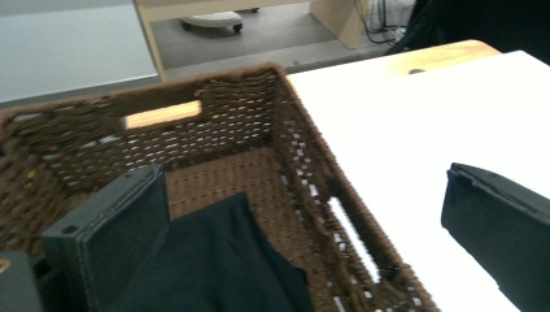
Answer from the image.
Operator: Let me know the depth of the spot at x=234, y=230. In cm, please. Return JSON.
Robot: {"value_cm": 29.8}
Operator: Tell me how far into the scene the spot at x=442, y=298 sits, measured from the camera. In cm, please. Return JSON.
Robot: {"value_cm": 27.0}
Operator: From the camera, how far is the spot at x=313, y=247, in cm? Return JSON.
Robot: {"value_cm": 29.2}
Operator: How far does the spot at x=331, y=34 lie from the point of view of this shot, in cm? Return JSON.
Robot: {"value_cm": 186.2}
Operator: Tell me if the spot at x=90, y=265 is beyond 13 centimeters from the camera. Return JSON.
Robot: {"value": false}
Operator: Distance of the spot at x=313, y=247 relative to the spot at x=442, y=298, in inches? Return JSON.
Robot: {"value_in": 5.2}
